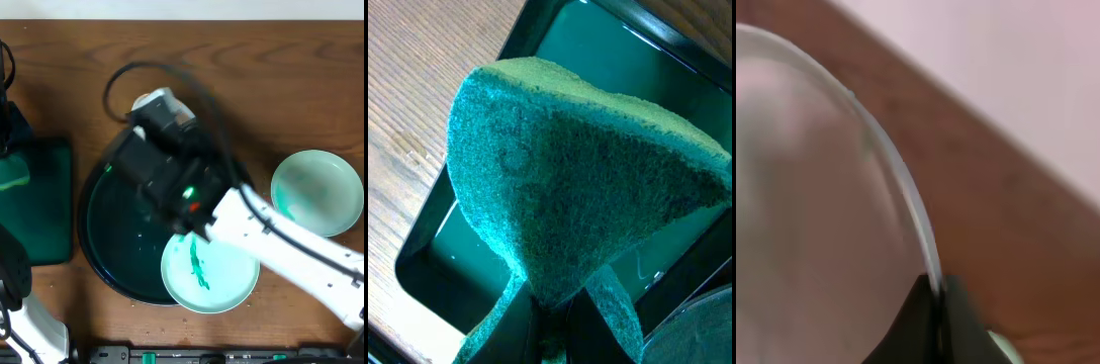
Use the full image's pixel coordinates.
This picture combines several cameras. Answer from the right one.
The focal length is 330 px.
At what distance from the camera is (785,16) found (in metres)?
0.41

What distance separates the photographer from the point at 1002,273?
1.518 feet

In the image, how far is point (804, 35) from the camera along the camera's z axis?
41.4 centimetres

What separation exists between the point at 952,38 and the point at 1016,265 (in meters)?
0.34

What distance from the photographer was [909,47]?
485 millimetres

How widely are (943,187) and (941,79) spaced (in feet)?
0.60

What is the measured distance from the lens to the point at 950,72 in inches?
19.88

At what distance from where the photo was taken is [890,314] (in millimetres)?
111

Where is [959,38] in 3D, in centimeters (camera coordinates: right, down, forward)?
(5.9, -20.1, 45.3)

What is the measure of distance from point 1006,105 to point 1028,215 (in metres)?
0.19

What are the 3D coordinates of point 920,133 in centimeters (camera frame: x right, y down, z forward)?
(0.4, -6.8, 46.9)

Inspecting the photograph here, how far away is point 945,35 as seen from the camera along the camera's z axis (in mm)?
455

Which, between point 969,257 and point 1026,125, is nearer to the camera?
point 969,257

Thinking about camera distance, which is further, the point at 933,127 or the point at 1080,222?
the point at 1080,222

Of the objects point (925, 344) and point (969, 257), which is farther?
point (969, 257)

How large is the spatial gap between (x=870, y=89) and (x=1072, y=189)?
46.1 cm

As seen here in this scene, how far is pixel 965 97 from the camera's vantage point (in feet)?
1.78
